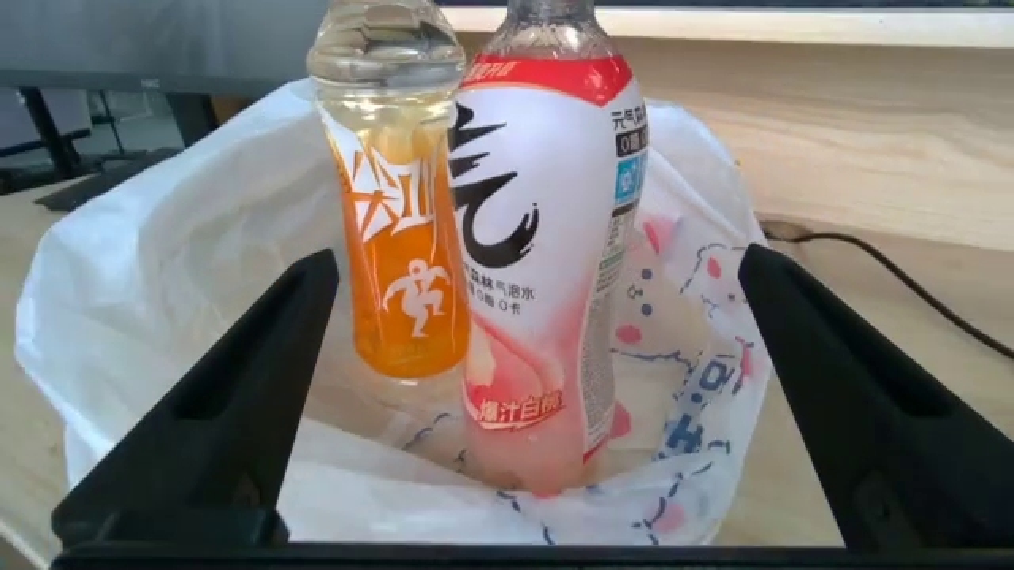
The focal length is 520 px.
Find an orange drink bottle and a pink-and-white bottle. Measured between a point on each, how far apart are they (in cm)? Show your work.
Orange drink bottle: pixel (390, 206), depth ≈ 22.4 cm
Pink-and-white bottle: pixel (539, 252), depth ≈ 15.7 cm
Difference across the image ≈ 6.5 cm
Depth difference = 22.4 - 15.7 = 6.7 cm
Straight-line distance = √(difference across the image² + depth difference²) = √(6.5² + 6.7²) = 9.3 cm
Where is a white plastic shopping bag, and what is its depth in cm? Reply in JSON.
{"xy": [143, 317], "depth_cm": 18.2}
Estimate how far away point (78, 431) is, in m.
0.16
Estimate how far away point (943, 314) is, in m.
0.35
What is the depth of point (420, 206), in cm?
22.5
